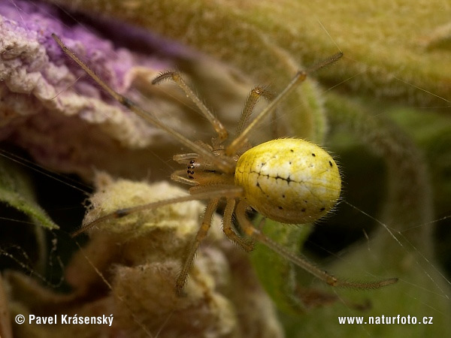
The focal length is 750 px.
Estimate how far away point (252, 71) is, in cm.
3.8
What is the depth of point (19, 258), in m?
0.032
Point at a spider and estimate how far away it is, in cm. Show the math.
Pixel: (247, 175)
Edge pixels: (55, 40), (395, 280)
Size in pixels = sqrt((395 - 55)^2 + (280 - 40)^2) = 416 px
True size ≈ 1.9 cm
Depth = focal length * true size / size in pixels = 750 * 1.9 / 416 = 3.4 cm
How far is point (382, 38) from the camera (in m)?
0.037
